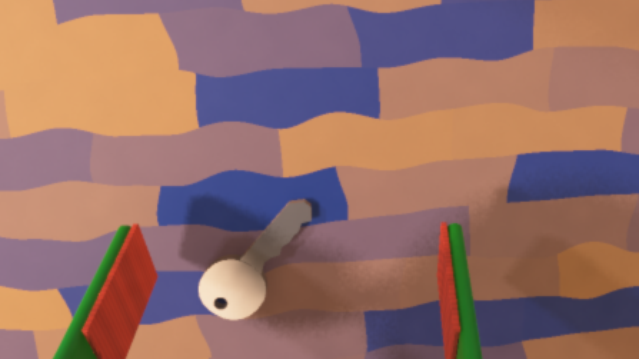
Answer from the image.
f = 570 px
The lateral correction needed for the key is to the left.
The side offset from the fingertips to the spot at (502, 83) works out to 0.06 meters right.
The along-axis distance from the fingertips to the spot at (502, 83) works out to 0.03 meters.
